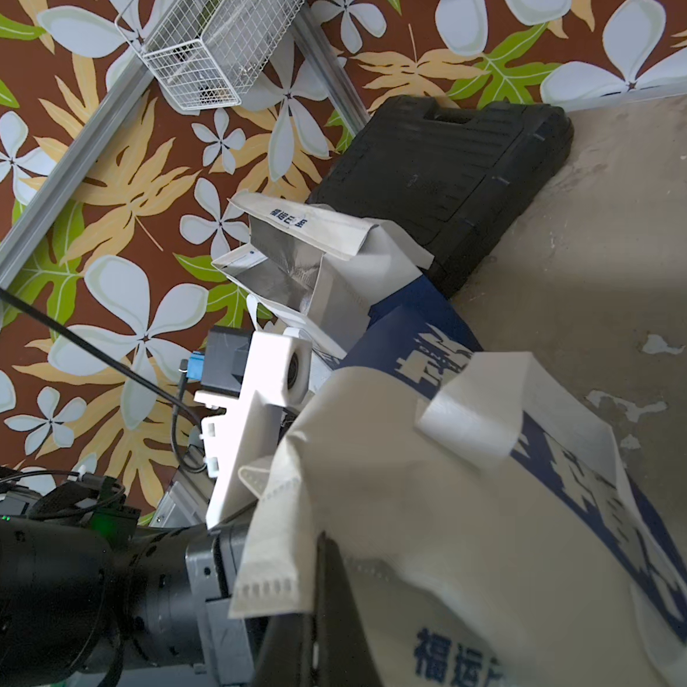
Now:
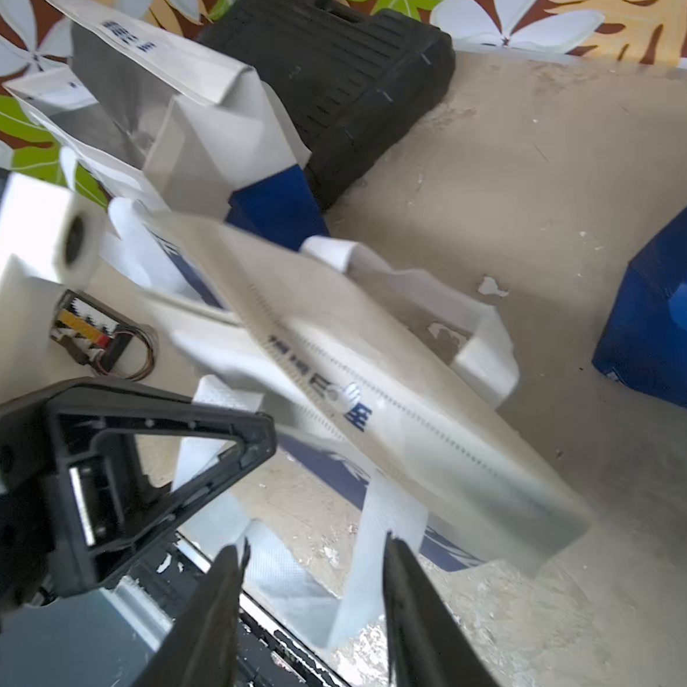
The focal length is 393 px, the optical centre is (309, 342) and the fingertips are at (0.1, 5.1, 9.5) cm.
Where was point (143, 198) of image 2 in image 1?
[306, 328]
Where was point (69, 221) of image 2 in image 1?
[290, 359]
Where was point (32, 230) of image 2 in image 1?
[267, 370]
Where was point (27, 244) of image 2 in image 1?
[264, 380]
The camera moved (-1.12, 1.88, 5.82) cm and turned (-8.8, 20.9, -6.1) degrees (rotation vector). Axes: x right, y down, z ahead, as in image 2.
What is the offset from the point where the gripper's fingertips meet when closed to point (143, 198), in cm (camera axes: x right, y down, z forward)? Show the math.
Match in image 1: (306, 328)
Lens distortion: small, but non-square pixels can throw off triangulation
Estimated depth ~ 26.6 cm
Right of the camera ~ -11.3 cm
Down from the camera ~ -9.1 cm
Offset = (right, down, depth) - fingertips = (-11.3, -9.1, 26.6) - (0.1, 5.1, 9.5) = (-11.4, -14.2, 17.1) cm
Would closing now pinch that exact spot? no
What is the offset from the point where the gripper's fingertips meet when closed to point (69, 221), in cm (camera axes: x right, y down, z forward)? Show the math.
Match in image 1: (290, 359)
Lens distortion: small, but non-square pixels can throw off triangulation
Estimated depth ~ 14.1 cm
Right of the camera ~ -8.6 cm
Down from the camera ~ -4.0 cm
Offset = (right, down, depth) - fingertips = (-8.6, -4.0, 14.1) - (0.1, 5.1, 9.5) = (-8.7, -9.1, 4.6) cm
Would closing now pinch that exact spot? no
